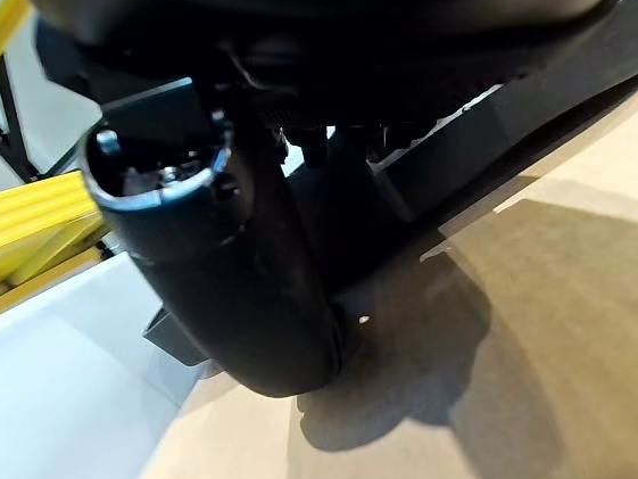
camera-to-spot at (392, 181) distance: 12.4 cm
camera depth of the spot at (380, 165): 12.3 cm
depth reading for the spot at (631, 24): 12.2 cm
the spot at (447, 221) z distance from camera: 12.5 cm
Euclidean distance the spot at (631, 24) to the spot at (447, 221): 9.7 cm
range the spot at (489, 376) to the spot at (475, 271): 3.2 cm
